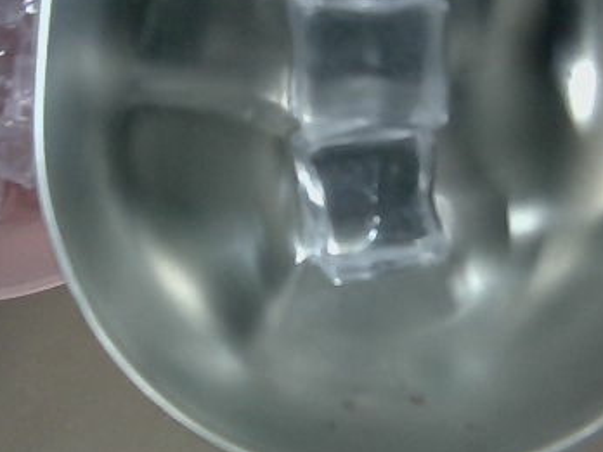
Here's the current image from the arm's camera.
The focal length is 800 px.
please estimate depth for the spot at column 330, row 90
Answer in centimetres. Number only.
13.7

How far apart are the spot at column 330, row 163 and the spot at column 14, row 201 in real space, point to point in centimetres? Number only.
18.5

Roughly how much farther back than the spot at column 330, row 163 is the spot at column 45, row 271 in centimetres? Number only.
12.8

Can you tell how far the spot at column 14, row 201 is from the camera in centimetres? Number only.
28.6

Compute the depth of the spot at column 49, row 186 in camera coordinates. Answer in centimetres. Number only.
12.9

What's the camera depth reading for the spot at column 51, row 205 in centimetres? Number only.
12.7

